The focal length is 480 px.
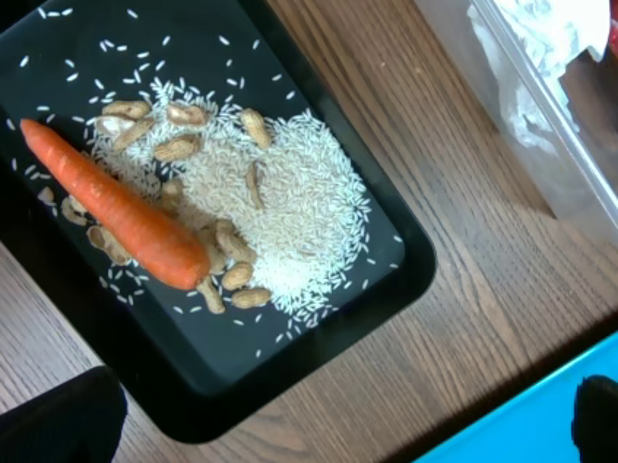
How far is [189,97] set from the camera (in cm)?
28.8

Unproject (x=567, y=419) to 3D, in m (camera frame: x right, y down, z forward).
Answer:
(0.179, 0.131, 0.313)

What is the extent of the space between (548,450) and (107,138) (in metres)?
0.355

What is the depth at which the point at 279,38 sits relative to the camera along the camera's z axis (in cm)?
27.3

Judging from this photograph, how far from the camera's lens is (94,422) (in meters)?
0.089

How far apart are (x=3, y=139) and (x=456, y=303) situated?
0.972 ft

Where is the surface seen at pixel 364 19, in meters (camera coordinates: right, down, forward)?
(0.034, -0.128, 0.283)

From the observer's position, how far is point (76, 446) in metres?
0.084

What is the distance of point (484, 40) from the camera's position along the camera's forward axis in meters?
0.255

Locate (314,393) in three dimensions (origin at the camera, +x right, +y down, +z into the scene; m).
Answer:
(0.005, 0.108, 0.318)

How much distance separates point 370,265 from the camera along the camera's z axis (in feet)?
0.984

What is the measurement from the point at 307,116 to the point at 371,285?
11.3 cm

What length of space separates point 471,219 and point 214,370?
193 mm

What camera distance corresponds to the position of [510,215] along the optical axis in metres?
0.297

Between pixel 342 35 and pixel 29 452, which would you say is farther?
pixel 342 35

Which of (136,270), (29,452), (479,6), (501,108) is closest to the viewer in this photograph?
(29,452)

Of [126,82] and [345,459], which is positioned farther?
[345,459]

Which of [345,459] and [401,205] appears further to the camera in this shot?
[345,459]

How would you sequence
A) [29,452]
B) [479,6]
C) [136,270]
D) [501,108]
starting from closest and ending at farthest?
1. [29,452]
2. [479,6]
3. [501,108]
4. [136,270]

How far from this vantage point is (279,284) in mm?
301

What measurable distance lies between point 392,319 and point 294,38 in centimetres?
18.6

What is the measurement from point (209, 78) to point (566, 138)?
19.9 cm

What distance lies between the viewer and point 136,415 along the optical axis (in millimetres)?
323
